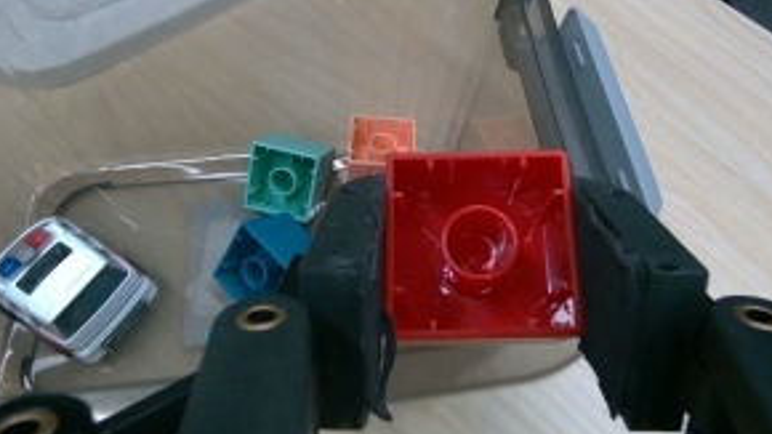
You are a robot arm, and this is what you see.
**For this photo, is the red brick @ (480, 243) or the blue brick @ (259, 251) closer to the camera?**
red brick

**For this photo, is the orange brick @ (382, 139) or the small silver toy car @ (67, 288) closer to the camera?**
small silver toy car

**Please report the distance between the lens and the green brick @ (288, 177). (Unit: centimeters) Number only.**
26.9

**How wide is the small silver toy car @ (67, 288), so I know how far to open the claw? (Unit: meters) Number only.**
0.053

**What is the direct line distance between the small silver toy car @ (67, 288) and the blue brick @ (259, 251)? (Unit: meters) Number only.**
0.070

